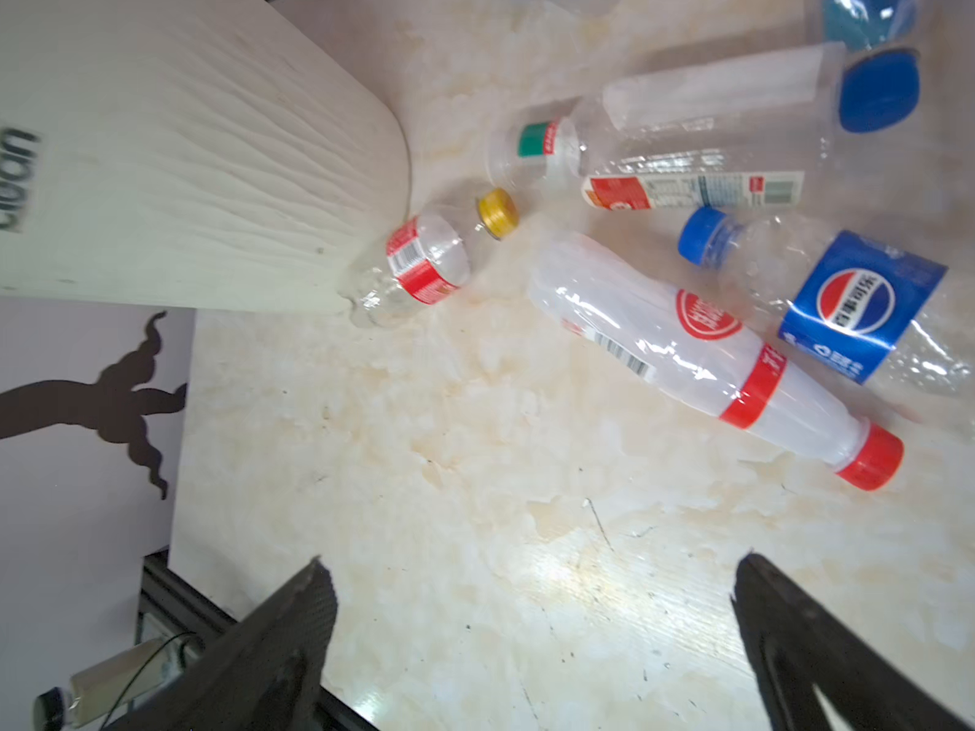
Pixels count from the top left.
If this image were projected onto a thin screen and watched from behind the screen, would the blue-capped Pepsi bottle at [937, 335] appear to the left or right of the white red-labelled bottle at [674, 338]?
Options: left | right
left
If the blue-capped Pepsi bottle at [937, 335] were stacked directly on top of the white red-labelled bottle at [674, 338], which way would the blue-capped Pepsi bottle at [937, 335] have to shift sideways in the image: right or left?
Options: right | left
left
